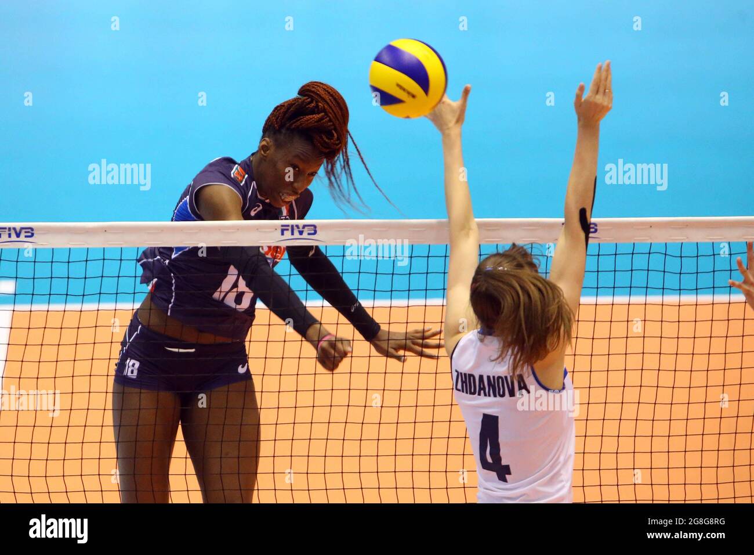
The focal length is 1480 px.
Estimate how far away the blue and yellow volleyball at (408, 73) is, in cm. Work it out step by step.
Edge pixels: (408, 38), (408, 118)
Physical size: about 29.1 cm
Size in pixels = 118 - 38 = 80 px
Depth = focal length * physical size / size in pixels = 1480 * 29.1 / 80 = 538.4 cm
